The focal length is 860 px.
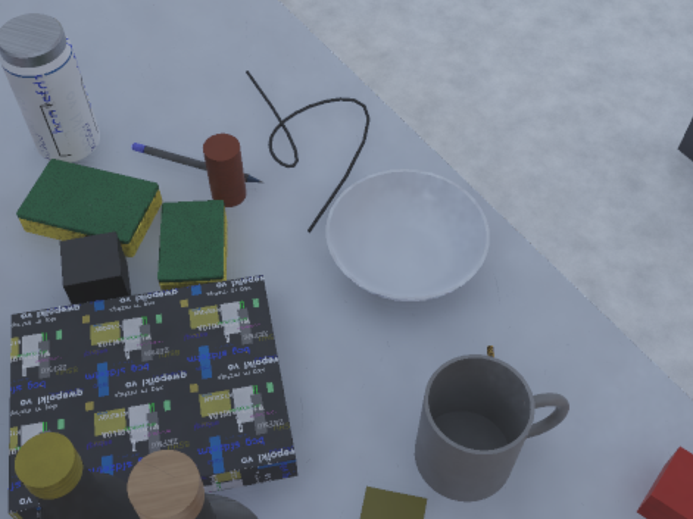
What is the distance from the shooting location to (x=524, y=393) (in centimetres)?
62.3

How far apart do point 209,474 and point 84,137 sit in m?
0.38

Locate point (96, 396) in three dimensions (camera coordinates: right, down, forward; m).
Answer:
(-0.196, 0.107, 0.676)

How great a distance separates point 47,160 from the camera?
0.86 metres

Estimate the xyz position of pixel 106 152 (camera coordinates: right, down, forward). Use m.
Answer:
(-0.240, -0.107, 0.873)

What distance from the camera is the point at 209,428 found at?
2.169 feet

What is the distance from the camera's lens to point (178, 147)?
0.88 m

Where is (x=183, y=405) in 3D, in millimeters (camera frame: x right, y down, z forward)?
(-127, 114, 672)

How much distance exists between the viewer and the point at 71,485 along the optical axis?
445 millimetres

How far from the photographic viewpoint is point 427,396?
0.61 meters

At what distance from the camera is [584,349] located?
74.4cm

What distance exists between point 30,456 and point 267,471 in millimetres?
245

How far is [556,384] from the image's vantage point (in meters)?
0.72

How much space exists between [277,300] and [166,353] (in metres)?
0.12

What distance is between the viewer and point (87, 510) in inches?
18.60
